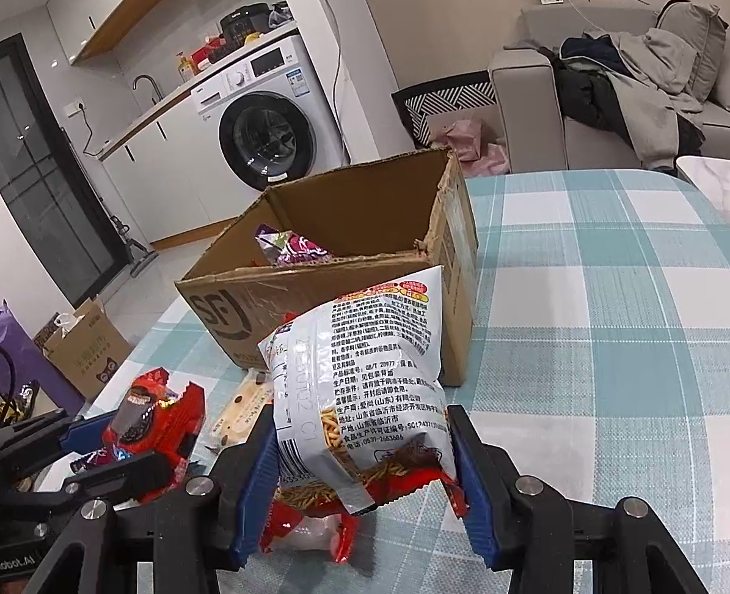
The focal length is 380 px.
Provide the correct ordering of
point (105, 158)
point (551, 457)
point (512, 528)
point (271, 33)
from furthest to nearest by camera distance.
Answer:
1. point (105, 158)
2. point (271, 33)
3. point (551, 457)
4. point (512, 528)

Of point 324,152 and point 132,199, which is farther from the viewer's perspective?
point 132,199

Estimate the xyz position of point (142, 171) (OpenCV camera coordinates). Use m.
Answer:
(-1.489, -0.870, 2.104)

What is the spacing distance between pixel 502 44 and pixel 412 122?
0.655 m

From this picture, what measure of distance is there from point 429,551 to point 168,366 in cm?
33.8

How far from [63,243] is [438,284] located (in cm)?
281.5

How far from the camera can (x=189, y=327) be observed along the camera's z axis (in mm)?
423

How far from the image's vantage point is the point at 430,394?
9.6cm

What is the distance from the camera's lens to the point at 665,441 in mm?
145

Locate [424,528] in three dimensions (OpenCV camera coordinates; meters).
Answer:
(0.031, 0.119, 0.165)

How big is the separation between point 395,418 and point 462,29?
1997mm

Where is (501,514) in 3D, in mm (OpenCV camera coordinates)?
(29, 44, 64)

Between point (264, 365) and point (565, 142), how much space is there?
1117 millimetres

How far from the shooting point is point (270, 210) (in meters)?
0.367

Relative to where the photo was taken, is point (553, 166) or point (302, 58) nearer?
point (553, 166)

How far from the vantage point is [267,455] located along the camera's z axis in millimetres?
87

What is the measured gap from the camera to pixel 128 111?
2311 mm

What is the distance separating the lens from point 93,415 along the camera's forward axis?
1.151 ft

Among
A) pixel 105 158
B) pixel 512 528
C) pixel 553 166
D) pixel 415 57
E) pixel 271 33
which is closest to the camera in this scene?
pixel 512 528

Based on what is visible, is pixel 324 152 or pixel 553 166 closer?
pixel 553 166

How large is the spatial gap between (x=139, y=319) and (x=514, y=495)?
2.109 m

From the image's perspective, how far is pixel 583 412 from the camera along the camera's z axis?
0.604ft

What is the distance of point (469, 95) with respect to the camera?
1.671m
